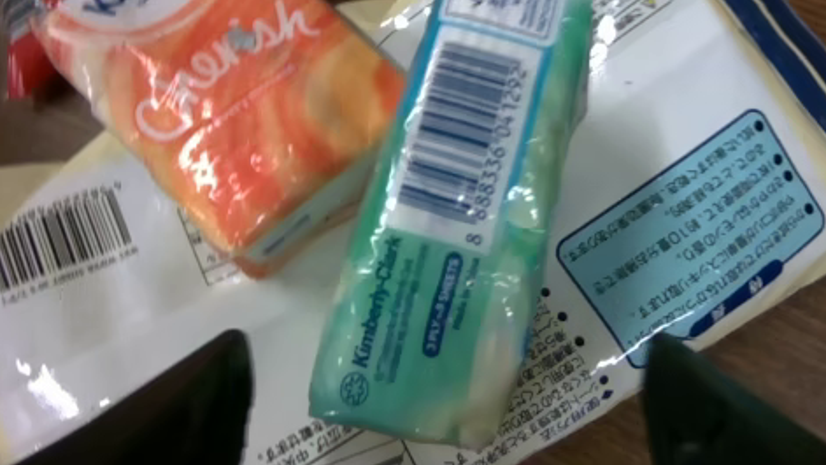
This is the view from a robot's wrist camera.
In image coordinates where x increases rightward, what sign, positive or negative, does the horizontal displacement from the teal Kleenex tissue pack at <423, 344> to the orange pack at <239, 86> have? negative
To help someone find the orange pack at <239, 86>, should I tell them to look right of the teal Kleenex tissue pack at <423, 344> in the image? no
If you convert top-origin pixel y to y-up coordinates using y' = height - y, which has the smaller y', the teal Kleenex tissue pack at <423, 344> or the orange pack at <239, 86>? the teal Kleenex tissue pack
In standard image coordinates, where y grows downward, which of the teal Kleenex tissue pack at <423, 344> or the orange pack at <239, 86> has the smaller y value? the orange pack
